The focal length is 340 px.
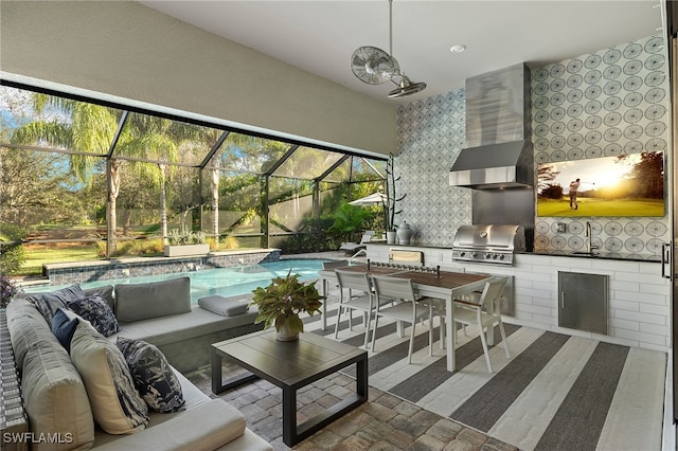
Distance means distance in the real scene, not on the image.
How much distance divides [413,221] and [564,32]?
330cm

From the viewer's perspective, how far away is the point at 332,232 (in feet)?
36.7

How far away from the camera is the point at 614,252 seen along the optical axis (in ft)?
13.2

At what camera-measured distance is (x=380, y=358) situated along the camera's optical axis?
317cm

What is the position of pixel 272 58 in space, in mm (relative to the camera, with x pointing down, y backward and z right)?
(-2087, -4285, -828)

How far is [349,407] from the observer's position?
91.5 inches

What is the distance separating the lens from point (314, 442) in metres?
2.02

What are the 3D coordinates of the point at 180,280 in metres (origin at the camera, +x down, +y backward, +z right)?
(0.53, -3.34, -1.54)

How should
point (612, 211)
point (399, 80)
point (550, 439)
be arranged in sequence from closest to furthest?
point (550, 439) → point (399, 80) → point (612, 211)

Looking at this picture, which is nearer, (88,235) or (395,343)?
(395,343)

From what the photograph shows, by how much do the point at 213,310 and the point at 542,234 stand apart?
419 centimetres

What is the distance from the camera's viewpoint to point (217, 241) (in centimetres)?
930

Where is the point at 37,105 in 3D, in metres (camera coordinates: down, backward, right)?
(-2.19, -6.23, -5.49)

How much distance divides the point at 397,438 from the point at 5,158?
27.7ft

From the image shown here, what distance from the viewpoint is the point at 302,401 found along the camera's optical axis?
2463 millimetres

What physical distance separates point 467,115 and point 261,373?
176 inches

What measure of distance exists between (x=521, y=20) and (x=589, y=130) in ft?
5.45

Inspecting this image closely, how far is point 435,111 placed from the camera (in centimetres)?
569

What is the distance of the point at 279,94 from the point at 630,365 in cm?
462

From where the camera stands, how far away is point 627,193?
3879mm

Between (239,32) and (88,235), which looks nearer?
(239,32)

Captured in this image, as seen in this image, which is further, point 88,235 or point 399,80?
point 88,235

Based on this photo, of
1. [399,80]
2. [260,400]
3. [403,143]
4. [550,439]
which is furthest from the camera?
[403,143]
